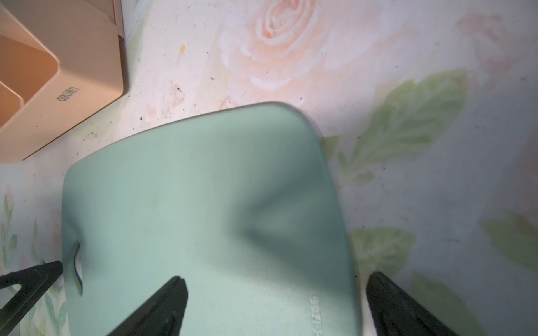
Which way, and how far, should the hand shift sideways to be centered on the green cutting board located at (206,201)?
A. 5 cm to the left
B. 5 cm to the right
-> A.
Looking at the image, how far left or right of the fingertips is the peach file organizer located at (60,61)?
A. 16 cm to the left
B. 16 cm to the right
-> A.
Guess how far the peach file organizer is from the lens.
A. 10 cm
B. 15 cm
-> B.
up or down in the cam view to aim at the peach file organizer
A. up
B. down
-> A.
